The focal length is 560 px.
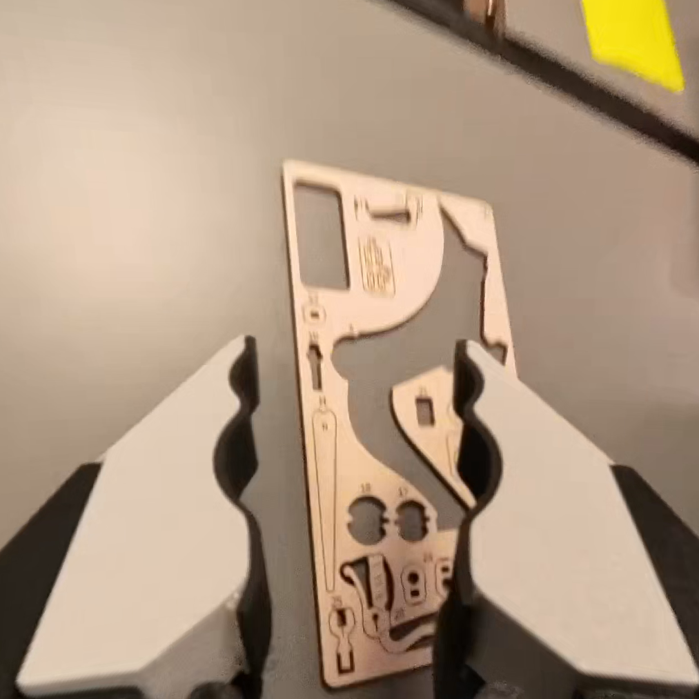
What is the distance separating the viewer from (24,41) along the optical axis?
6.76 inches

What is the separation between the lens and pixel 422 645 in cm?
16.6

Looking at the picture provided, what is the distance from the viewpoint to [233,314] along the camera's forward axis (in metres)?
0.174

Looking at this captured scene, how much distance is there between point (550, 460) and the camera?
92mm

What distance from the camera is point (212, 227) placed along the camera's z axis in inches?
7.08

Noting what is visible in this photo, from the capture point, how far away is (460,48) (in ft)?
0.851

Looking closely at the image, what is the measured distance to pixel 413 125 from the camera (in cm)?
23.3

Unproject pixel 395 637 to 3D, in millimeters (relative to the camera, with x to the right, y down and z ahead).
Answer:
(15, 90, 163)

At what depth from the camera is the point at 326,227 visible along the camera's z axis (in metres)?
0.200

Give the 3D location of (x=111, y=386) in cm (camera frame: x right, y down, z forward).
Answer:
(-6.4, 1.1, 15.2)

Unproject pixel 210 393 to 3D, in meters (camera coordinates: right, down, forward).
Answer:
(-0.027, 0.010, 0.111)

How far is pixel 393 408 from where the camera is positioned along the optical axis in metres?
0.188
